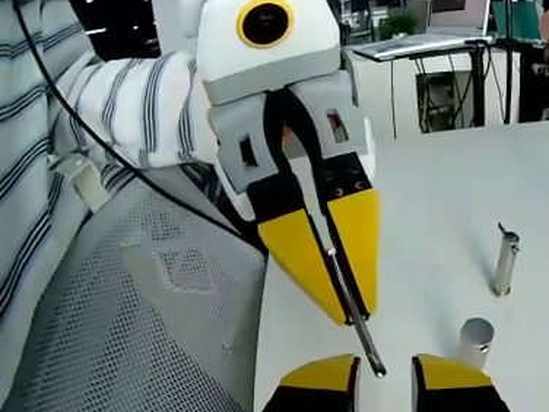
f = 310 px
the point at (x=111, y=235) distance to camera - 25 centimeters
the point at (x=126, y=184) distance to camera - 28 centimeters
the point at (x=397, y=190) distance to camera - 39 centimeters
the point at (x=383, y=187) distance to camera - 41 centimeters
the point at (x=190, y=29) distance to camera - 15 centimeters
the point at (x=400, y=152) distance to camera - 49 centimeters
